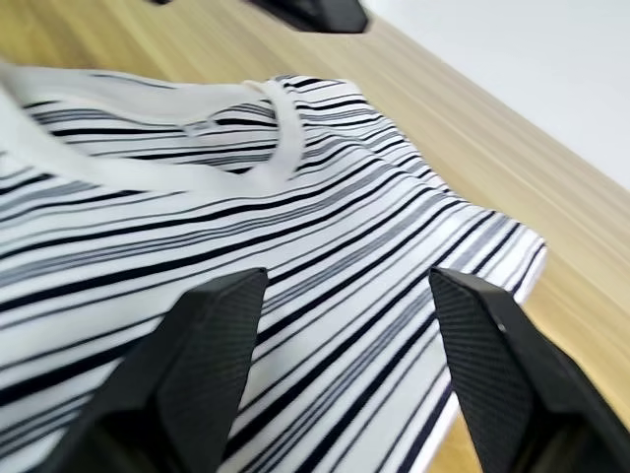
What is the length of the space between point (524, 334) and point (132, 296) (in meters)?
0.15

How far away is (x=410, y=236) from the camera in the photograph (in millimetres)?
218

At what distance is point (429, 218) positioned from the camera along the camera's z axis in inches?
9.17

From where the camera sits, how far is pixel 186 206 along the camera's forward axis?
0.555 ft

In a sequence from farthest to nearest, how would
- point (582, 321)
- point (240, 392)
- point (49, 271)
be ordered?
point (582, 321), point (49, 271), point (240, 392)

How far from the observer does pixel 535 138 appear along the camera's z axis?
44.5 cm

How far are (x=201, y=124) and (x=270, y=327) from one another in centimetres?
16.0

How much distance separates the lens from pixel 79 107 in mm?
185

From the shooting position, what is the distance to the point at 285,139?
0.785 feet

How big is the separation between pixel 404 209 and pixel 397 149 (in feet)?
0.28

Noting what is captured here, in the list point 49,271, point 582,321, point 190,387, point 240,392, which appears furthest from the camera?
point 582,321

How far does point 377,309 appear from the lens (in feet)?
0.56

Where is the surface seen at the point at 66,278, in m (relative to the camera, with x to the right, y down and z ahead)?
(-0.113, 0.011, 0.133)

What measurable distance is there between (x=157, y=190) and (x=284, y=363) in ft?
0.39

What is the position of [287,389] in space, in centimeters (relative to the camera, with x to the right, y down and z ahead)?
(-1.4, 6.2, 13.5)

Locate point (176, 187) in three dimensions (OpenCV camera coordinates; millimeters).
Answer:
(-83, -38, 173)

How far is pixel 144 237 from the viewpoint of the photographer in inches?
6.04

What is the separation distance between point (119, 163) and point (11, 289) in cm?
8.4

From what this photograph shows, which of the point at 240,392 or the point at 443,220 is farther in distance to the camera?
the point at 443,220

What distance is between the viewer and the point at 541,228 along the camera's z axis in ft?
0.95

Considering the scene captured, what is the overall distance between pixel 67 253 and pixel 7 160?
0.218 ft

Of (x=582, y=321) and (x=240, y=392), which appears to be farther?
(x=582, y=321)

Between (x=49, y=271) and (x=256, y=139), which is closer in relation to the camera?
(x=49, y=271)
